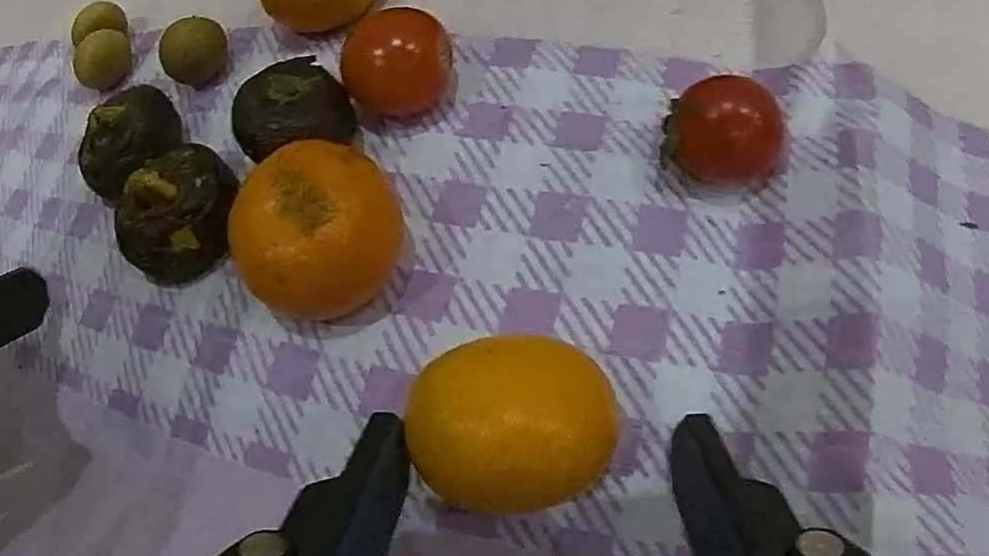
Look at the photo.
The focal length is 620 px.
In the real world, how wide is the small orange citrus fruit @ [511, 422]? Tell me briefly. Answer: 3.9 cm
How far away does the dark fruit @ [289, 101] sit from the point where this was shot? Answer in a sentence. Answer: It's roughly 14.7 cm from the lens.
